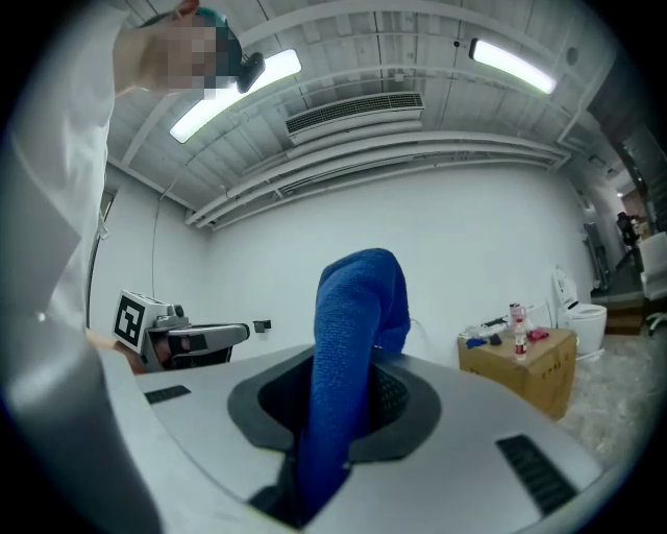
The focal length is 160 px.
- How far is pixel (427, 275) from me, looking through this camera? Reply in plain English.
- Looking through the camera, pixel (427, 275) is about 1.34 m away.
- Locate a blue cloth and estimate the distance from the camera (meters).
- (359, 304), 0.08 m
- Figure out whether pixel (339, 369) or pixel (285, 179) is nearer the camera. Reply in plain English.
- Between pixel (285, 179) and pixel (339, 369), the lens is nearest to pixel (339, 369).
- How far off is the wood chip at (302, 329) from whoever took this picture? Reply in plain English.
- This photo doesn't show any wood chip.
